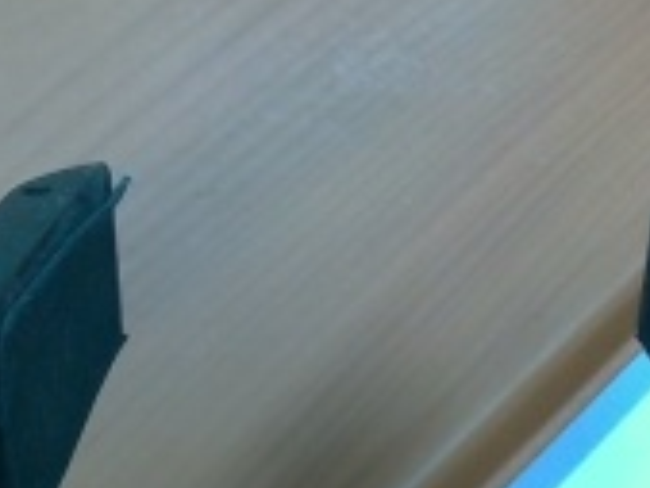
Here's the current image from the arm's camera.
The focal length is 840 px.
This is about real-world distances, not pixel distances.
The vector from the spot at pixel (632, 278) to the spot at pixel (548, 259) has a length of 1.6cm.
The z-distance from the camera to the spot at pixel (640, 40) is 17.9cm.
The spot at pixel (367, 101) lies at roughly 16.9cm from the camera.
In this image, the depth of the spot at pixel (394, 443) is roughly 14.8cm.
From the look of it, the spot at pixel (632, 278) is 16.1cm from the camera.
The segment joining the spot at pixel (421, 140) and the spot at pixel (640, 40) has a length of 5.5cm.
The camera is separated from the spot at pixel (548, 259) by 16.1cm.
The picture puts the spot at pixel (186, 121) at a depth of 16.5cm.
